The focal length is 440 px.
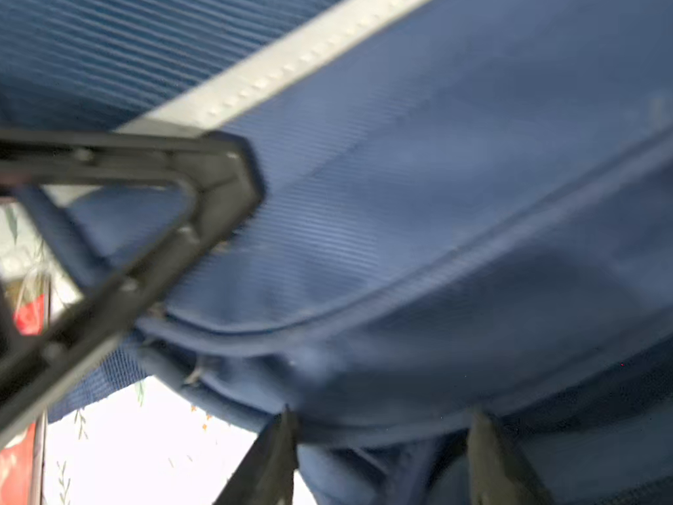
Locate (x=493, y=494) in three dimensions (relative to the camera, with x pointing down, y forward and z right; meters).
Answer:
(0.040, 0.083, 0.029)

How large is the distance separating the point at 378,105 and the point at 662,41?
5.0 cm

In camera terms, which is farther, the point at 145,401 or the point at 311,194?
the point at 145,401

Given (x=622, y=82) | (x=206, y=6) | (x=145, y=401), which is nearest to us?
(x=622, y=82)

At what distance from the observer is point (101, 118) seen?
97 millimetres

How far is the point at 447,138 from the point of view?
0.260 ft

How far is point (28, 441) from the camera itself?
27.5 centimetres

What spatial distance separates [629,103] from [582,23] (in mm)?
16

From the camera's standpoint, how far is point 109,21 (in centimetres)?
9.2

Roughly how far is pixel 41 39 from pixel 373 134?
0.234 feet

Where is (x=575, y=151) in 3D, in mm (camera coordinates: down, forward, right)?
(-17, 73, 43)

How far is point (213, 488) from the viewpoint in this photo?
23.2cm

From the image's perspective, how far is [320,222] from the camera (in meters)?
0.091

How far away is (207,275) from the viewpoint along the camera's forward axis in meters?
0.102

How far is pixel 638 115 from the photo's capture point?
0.068 m

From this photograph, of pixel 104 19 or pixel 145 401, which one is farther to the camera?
pixel 145 401

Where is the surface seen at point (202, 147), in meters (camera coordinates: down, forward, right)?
(-0.020, 0.092, -0.027)

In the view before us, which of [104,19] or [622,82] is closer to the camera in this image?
[622,82]

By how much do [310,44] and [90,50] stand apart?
46mm

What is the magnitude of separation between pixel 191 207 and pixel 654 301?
97mm

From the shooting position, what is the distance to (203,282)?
0.102 meters

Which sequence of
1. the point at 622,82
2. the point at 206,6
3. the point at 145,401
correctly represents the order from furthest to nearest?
the point at 145,401 → the point at 206,6 → the point at 622,82

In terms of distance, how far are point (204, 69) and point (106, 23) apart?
0.022 metres
